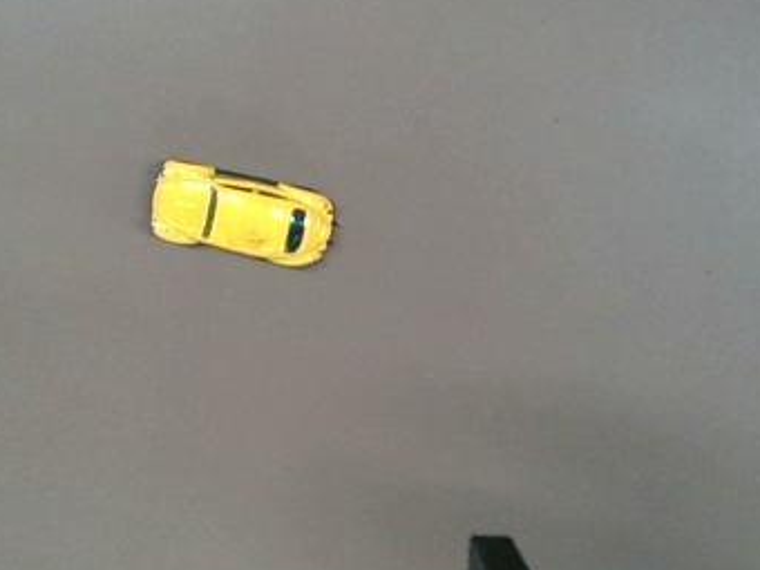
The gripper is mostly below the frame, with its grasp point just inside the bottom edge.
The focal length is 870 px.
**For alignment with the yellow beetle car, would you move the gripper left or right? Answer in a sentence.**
In this image, the yellow beetle car sits on the gripper's left.

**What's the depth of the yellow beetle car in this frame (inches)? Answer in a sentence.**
The camera sees the yellow beetle car at a depth of 19.5 inches.

